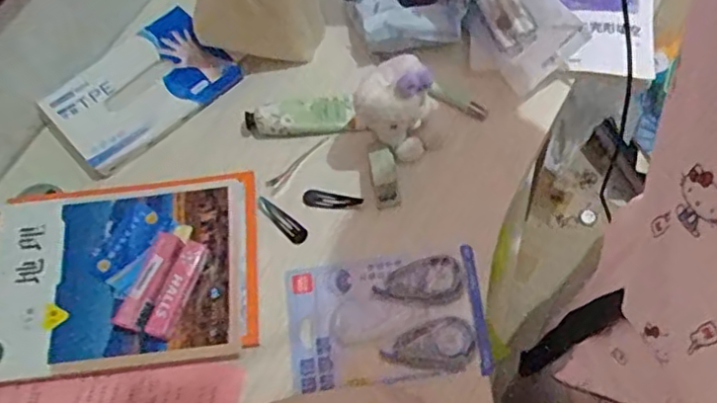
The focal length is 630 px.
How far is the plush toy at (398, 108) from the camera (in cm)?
62.9
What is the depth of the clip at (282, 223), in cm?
65.0
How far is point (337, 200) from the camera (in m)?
0.656
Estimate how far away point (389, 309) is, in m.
0.610
